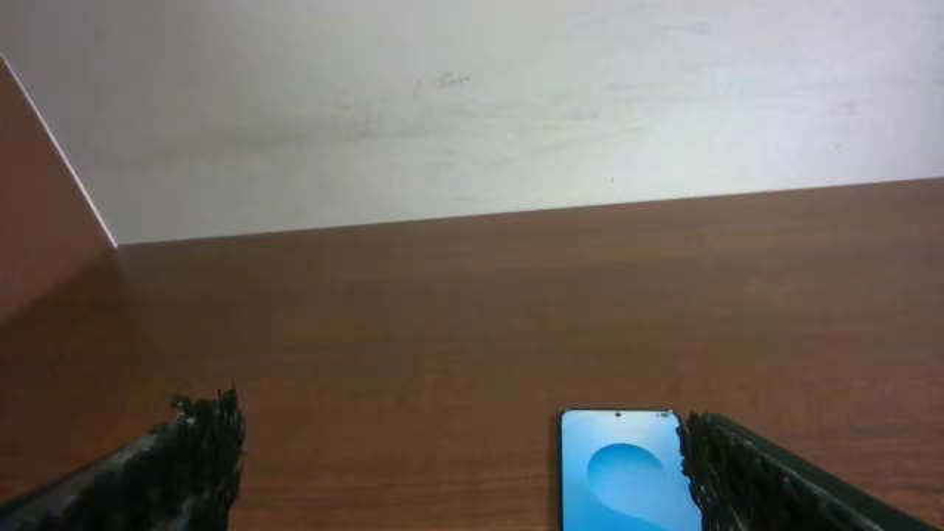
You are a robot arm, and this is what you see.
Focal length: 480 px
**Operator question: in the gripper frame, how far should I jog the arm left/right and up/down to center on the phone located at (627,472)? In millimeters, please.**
Right 91 millimetres and down 158 millimetres.

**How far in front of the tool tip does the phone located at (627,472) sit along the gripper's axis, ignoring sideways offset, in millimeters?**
Approximately 126 millimetres.

